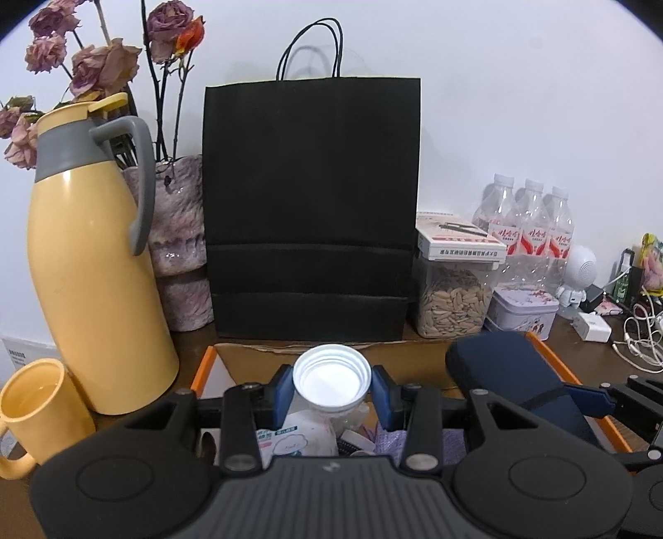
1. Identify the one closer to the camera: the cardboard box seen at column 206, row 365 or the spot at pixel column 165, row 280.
cardboard box seen at column 206, row 365
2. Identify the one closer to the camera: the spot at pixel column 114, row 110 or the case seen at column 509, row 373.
case seen at column 509, row 373
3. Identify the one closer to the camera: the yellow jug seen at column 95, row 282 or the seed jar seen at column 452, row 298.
yellow jug
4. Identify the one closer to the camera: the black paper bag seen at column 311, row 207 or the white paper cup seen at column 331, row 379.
white paper cup
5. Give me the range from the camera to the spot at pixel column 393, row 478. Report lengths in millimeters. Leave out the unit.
54
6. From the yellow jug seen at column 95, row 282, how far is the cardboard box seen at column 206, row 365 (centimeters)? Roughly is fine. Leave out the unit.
13
